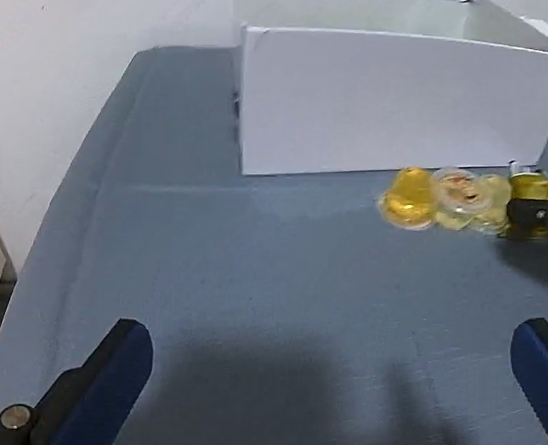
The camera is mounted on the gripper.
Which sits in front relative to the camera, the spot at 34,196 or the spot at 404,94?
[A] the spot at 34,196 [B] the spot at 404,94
B
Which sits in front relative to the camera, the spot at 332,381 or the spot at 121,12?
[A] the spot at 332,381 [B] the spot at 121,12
A
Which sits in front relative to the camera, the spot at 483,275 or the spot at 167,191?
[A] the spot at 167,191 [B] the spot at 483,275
B
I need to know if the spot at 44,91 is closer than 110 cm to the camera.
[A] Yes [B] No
A
